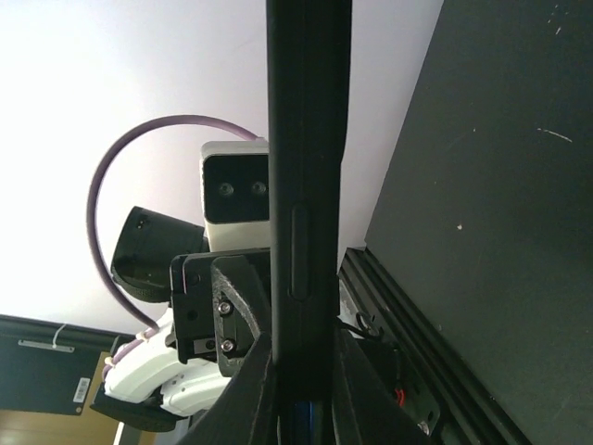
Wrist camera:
Question: What depth would a depth sensor at the camera report for point 149,43 (meters)? Roughly is fine.
Answer: 0.58 m

Question: I want to know how far point 163,108 is from the camera. (Unit: meters) Roughly is fine.
Answer: 0.61 m

Question: What is the range offset of point 349,212 behind point 446,357 (meters)? Roughly is fine.
Answer: 0.33 m

Question: If I'm looking through this camera, how far away is point 234,29 (meters)? Roughly is fine.
Answer: 0.59 m

Question: Is it more than 0.3 m from the camera to point 390,51? Reply YES or NO.
Answer: YES

Question: So is point 522,298 further from the camera than 0.5 m, would you say? Reply YES or NO.
Answer: NO

